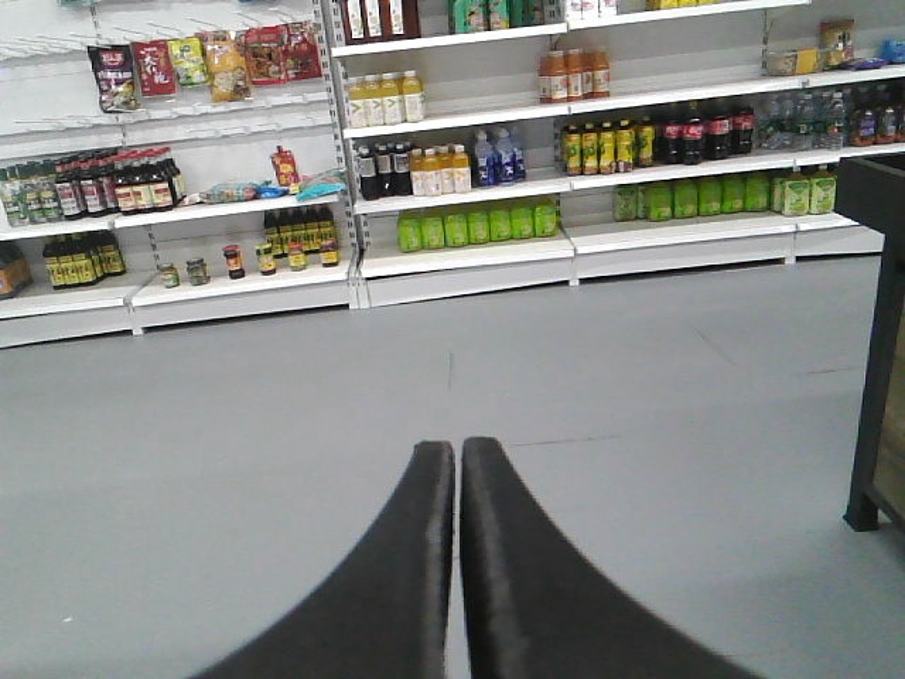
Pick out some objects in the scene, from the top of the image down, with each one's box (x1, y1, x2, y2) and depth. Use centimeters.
- red snack bag: [284, 21, 321, 81]; 286.4 cm
- white shelf: [332, 23, 568, 57]; 258.6 cm
- red snack bag: [133, 40, 177, 96]; 284.4 cm
- black snack bag: [88, 45, 140, 113]; 280.9 cm
- white shelf: [344, 103, 570, 139]; 269.0 cm
- white shelf: [354, 170, 570, 215]; 283.6 cm
- green snack bag: [697, 177, 723, 216]; 292.9 cm
- green snack bag: [673, 180, 699, 218]; 293.9 cm
- green snack bag: [646, 182, 673, 222]; 295.0 cm
- green snack bag: [614, 185, 638, 221]; 301.2 cm
- white shelf: [115, 194, 339, 229]; 276.9 cm
- green snack bag: [467, 209, 489, 245]; 295.2 cm
- green snack bag: [397, 212, 423, 252]; 294.8 cm
- green snack bag: [421, 212, 445, 249]; 294.0 cm
- small glass jar: [256, 243, 277, 276]; 287.5 cm
- small glass jar: [223, 245, 246, 280]; 288.5 cm
- small glass jar: [187, 257, 211, 286]; 285.8 cm
- small glass jar: [157, 263, 181, 289]; 289.6 cm
- white shelf: [0, 272, 151, 320]; 292.2 cm

